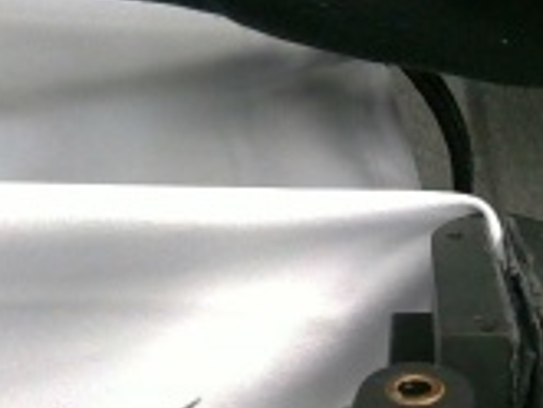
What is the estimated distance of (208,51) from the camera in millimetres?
260

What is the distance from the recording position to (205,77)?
0.261 meters

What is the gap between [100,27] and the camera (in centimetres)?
26.3

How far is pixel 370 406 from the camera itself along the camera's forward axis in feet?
0.226

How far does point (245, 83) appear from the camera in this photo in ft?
0.860

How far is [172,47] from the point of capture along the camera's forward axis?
0.264 metres

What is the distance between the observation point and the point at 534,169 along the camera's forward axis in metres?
1.181

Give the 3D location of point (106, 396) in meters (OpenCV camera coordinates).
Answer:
(-0.034, 0.042, 0.165)

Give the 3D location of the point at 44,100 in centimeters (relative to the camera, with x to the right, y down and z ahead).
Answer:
(-7.0, -3.3, 25.1)

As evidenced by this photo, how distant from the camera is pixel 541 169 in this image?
1183 millimetres

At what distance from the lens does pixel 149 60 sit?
0.261 meters
